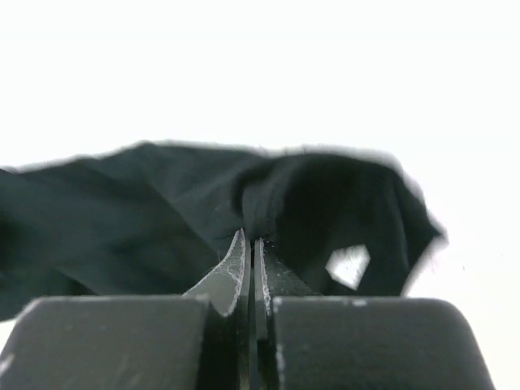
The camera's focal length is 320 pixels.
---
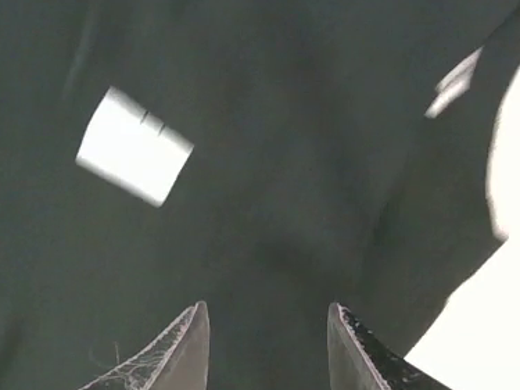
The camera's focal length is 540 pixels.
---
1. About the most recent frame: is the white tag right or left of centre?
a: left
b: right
a
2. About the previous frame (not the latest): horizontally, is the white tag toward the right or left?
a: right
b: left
a
